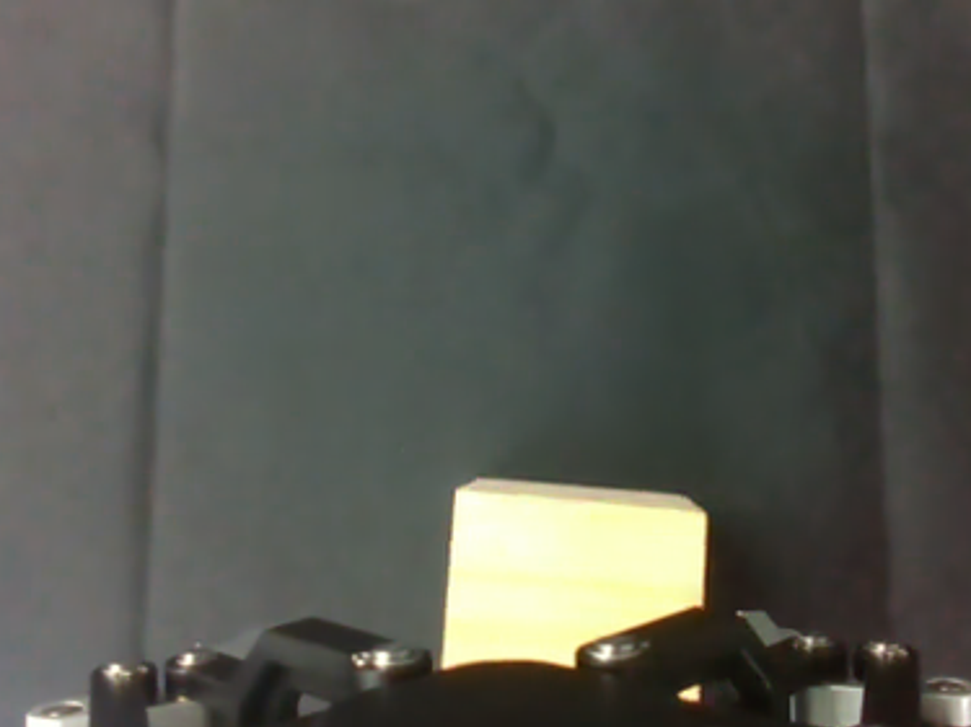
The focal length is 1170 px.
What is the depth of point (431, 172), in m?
0.356
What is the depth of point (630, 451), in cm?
34.3
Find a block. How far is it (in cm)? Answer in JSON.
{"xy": [578, 562], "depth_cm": 28.4}
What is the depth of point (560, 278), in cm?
35.0
